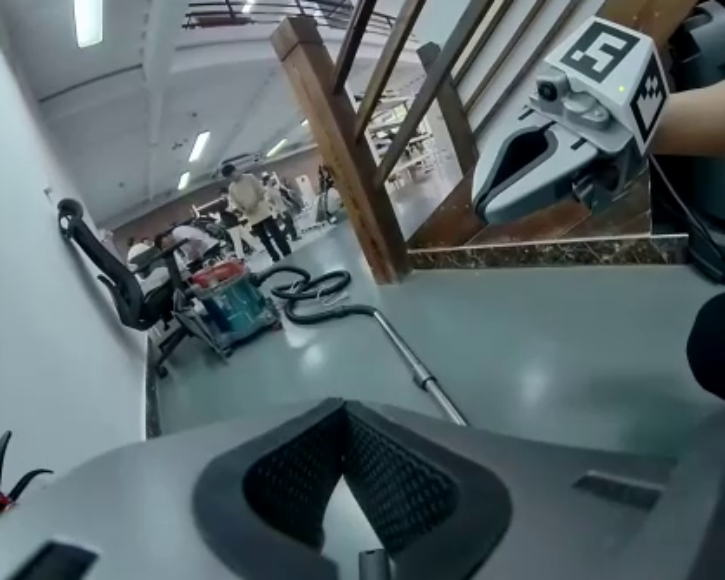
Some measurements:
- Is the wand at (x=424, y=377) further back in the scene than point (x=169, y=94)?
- No.
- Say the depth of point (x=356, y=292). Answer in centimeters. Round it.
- Roughly 139 centimeters from the viewpoint.
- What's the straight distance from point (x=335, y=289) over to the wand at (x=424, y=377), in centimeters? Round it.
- That's roughly 89 centimeters.
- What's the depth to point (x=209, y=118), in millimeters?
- The camera is 3422 millimeters from point (x=209, y=118).
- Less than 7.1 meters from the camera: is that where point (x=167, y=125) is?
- Yes.
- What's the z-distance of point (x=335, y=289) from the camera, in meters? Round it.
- It's 1.47 meters away.
